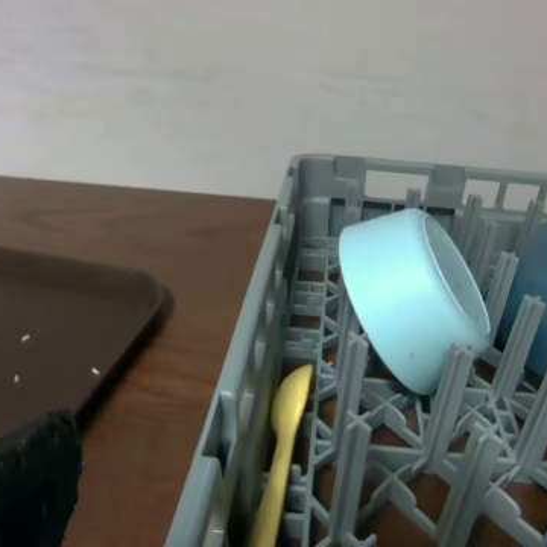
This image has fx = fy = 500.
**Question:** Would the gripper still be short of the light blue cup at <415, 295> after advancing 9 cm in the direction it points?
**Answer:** Yes.

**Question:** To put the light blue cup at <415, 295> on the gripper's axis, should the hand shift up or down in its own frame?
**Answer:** To aim directly at the light blue cup at <415, 295>, the end effector must shift, in its own frame, down.

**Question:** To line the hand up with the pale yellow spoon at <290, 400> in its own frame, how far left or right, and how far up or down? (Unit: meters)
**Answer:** The gripper should go 0.014 m left and 0.114 m down.

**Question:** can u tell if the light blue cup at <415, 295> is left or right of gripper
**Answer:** The light blue cup at <415, 295>? right.

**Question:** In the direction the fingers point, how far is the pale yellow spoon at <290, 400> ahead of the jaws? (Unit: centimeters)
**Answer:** I'd say 15.5 cm.

